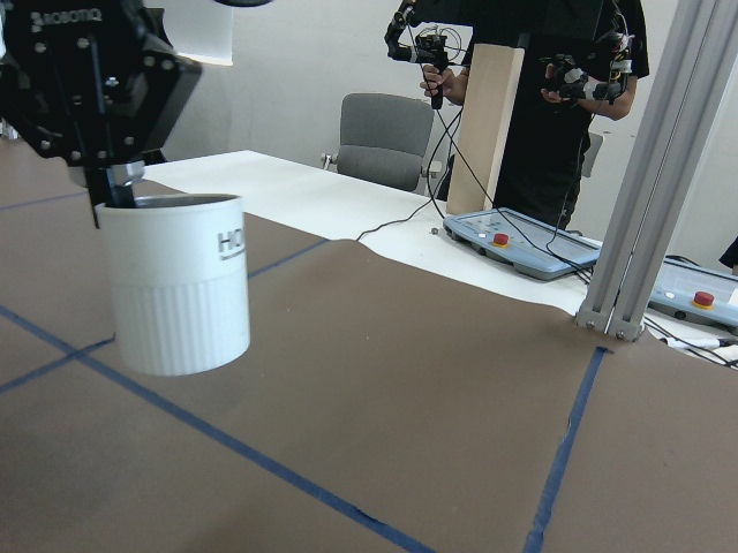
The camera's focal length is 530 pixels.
* **camera range to point x=397, y=114:** 2.36 m.
* **measured depth of point x=390, y=154:** 2.38 m.
* **point x=444, y=533 / point x=390, y=154 distance:** 2.15 m.
* **estimated 3D distance, point x=294, y=366 to point x=566, y=77:** 1.18 m.
* **farther from lens, point x=444, y=533 or point x=294, y=366:** Point x=294, y=366.
* **3D distance between point x=604, y=338 and point x=375, y=111:** 1.99 m.
